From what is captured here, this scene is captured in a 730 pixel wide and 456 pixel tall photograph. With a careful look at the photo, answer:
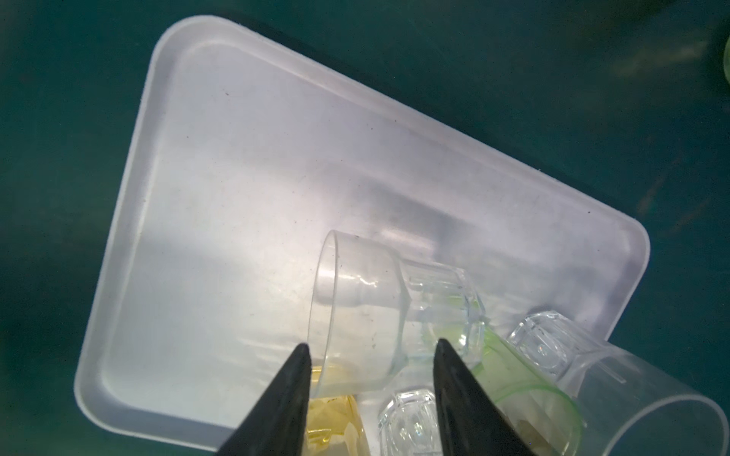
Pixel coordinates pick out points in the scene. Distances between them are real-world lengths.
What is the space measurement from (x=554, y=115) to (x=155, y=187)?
0.287m

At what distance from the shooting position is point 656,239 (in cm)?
22.7

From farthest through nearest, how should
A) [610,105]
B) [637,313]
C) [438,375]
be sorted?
[637,313], [610,105], [438,375]

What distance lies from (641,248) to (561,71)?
15.6 centimetres

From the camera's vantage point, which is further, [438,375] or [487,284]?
[487,284]

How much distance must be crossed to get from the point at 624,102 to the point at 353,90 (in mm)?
212

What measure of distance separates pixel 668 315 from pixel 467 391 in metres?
0.318

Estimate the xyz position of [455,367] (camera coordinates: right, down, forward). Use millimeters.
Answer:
(27, 45, 78)

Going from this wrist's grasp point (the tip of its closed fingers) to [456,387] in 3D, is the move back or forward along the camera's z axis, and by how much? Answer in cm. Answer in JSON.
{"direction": "back", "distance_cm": 2.2}

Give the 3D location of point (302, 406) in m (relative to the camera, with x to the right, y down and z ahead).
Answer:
(-0.021, 0.060, 0.083)

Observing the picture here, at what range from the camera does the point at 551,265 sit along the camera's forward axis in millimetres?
216

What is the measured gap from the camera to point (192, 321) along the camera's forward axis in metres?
0.187

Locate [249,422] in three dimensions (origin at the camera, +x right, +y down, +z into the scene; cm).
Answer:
(-2.8, 4.7, 6.1)

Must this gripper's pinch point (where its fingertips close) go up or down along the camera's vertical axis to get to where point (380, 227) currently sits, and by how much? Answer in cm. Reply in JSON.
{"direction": "up", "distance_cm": 3.8}

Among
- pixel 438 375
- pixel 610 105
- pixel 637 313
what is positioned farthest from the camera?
pixel 637 313

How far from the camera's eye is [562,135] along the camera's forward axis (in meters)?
0.198

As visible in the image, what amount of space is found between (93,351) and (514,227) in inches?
12.70

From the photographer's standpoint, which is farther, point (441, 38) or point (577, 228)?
point (577, 228)

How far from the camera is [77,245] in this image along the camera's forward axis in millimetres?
170

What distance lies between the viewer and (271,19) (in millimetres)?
160

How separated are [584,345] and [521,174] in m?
0.121

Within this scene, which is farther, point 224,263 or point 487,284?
point 487,284

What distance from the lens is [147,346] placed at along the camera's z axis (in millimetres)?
187

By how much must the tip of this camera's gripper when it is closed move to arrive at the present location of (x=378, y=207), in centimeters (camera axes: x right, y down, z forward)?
(0.9, -5.2, 9.4)

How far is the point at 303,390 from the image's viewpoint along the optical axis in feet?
0.275

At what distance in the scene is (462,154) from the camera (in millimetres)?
188

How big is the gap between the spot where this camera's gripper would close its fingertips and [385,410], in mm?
172
